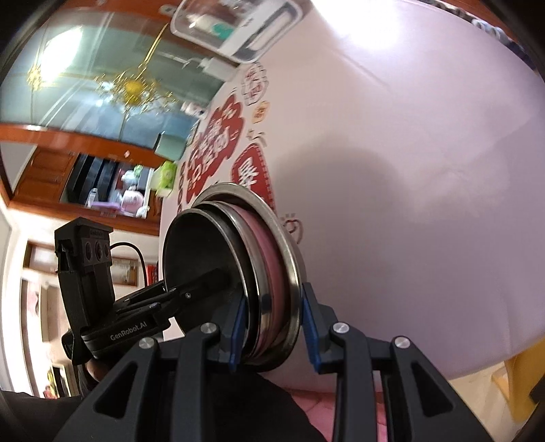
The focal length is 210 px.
| camera depth of the point at (336, 292) | 19.7 cm |
| camera depth of the point at (111, 197) | 164.1 cm |
| camera depth of the point at (273, 226) | 11.6 cm |
| camera depth of the point at (400, 311) | 14.5 cm |
| camera depth of the point at (115, 123) | 64.1 cm |
